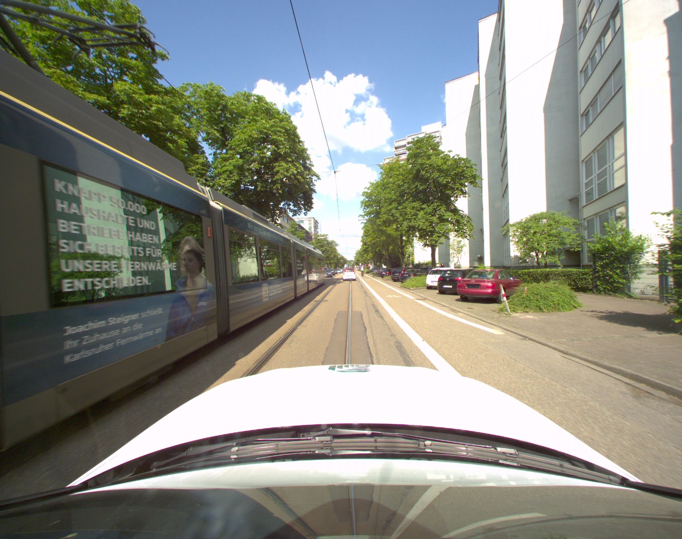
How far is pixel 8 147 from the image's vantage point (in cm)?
202

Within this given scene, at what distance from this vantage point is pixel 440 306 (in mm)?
10319

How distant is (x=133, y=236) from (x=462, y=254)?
34843 millimetres

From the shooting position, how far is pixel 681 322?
16.6ft

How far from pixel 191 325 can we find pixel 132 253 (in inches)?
60.1

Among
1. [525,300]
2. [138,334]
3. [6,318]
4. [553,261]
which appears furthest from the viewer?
[553,261]

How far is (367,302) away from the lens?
11461 millimetres

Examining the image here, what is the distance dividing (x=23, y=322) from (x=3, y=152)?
1.31 m

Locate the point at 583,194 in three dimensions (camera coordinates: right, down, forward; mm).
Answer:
(15356, -4696, 16484)

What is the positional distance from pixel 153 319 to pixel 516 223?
65.1 feet

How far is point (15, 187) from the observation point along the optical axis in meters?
2.01

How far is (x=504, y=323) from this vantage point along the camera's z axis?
22.0 feet

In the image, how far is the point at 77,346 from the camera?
2351mm

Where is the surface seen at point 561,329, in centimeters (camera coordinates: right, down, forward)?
(491, 139, 581)

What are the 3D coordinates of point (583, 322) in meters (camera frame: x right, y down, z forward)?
(5.95, 1.35, 6.40)

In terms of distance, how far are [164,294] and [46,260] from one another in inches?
55.6

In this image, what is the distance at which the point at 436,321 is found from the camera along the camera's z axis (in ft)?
23.9

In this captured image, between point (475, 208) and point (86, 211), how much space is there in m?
36.0

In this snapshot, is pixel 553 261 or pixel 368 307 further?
pixel 553 261

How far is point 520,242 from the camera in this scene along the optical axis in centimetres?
1617

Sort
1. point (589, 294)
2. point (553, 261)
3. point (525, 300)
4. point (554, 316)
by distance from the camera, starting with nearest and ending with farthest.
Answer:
point (554, 316) → point (525, 300) → point (589, 294) → point (553, 261)

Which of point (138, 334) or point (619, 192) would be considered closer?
point (138, 334)
